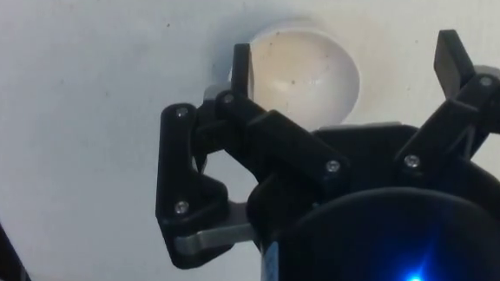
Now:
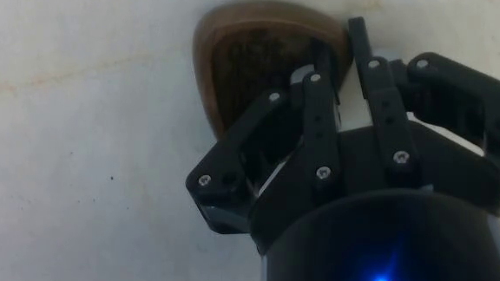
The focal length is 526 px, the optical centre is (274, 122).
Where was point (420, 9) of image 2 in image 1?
out of view
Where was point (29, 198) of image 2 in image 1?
out of view
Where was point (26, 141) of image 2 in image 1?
out of view
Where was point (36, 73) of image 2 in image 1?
out of view
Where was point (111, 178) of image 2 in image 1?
out of view
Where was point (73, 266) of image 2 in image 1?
out of view
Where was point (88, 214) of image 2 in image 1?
out of view
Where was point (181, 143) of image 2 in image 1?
out of view
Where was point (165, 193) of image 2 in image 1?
out of view
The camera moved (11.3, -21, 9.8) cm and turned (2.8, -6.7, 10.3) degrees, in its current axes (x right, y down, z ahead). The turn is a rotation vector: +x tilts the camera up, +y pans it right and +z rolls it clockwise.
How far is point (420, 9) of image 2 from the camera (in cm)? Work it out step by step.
In image 1: out of view, so can't triangulate
Estimated depth: about 25.5 cm
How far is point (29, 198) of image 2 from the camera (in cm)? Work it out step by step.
In image 1: out of view, so can't triangulate
Estimated depth: about 32.8 cm
